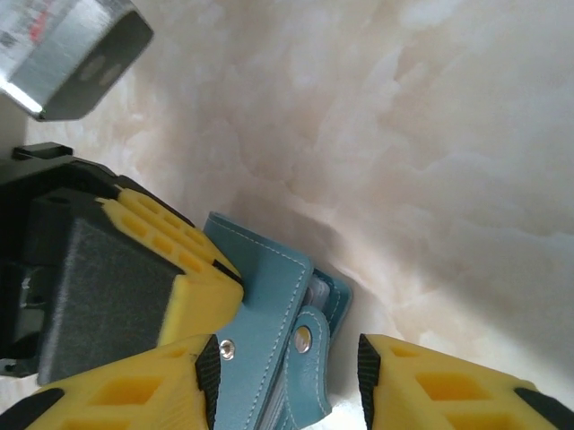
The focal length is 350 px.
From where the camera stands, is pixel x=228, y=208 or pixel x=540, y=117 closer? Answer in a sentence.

Pixel x=540, y=117 is in front.

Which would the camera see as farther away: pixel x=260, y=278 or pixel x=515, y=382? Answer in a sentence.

Pixel x=260, y=278 sits farther back.

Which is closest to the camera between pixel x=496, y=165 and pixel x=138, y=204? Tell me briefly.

Going with pixel x=496, y=165.

